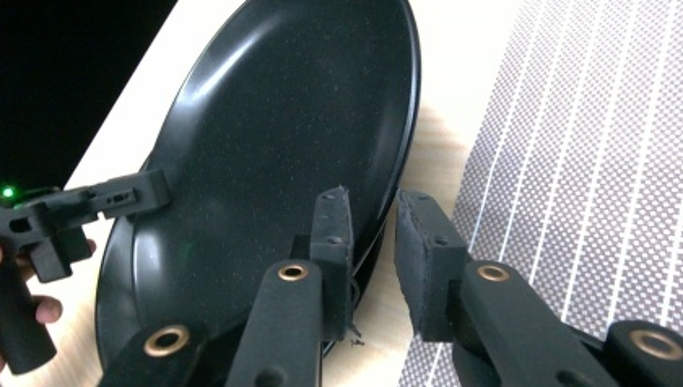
How far does the surface at (506, 62) lie from the point of view of this shot (m)? approx. 0.182 m
How far back from the lens is the top plate at (275, 145) (m)? approx. 0.194 m
Looking at this photo, what's the depth of the surface at (435, 109) (m)? approx. 0.194 m
Would you say the surface at (491, 116) lies more than 0.071 m from where the camera is? yes
hey which is further back, the surface at (482, 273) or the surface at (210, 204) the surface at (210, 204)
